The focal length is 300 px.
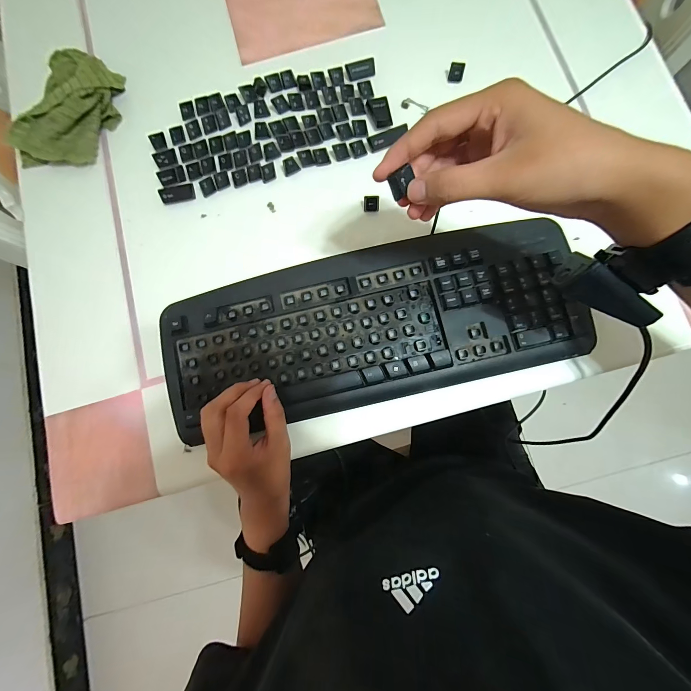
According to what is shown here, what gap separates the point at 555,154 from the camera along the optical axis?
0.530 feet

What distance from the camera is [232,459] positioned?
0.25m

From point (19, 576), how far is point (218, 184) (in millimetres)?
1171

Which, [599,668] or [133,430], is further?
[133,430]

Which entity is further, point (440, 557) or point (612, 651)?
point (440, 557)

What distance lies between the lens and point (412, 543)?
0.25 m

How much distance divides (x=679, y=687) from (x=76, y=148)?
65.2cm

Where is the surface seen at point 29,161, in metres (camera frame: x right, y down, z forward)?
(-0.405, -0.236, 0.387)

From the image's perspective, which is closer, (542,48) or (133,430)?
(133,430)

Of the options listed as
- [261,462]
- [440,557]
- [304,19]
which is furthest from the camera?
[304,19]

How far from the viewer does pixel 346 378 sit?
31.2cm

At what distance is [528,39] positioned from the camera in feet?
1.27

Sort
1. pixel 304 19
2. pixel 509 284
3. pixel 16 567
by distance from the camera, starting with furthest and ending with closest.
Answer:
pixel 16 567
pixel 304 19
pixel 509 284

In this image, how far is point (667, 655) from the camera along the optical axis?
0.459 feet

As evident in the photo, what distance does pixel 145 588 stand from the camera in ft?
3.53

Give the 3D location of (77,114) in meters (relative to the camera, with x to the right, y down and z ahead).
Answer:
(-0.324, -0.280, 0.365)

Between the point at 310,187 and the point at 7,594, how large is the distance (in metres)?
1.24

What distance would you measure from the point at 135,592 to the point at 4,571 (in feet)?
1.42

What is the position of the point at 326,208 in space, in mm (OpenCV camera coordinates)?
(-23, -166, 365)

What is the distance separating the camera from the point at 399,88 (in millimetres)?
382

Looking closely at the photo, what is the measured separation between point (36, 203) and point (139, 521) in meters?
1.23

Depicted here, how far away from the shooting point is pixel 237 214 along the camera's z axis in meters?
0.37

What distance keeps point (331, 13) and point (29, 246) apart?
1.623 ft
